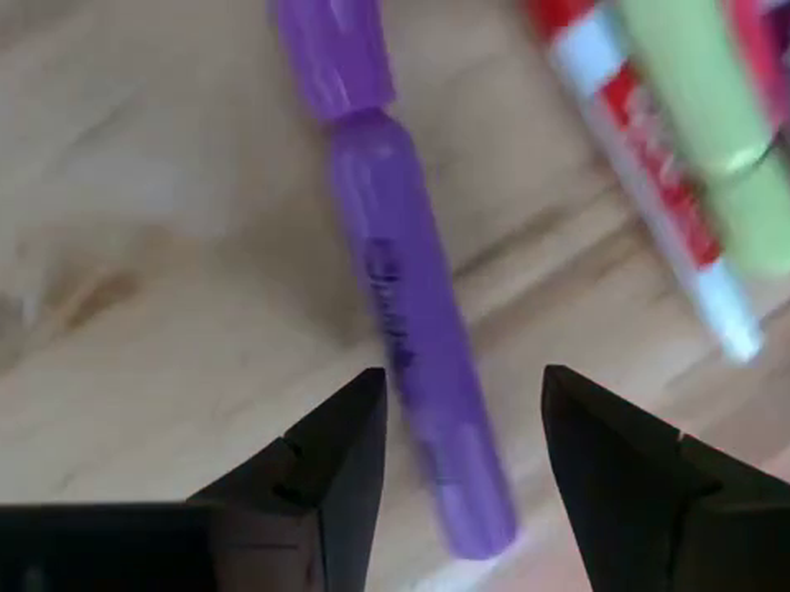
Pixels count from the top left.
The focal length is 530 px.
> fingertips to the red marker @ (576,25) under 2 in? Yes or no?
no
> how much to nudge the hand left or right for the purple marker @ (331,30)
left by 2.6 cm
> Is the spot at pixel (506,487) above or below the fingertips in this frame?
below
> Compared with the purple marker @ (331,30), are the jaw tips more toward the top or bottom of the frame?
bottom
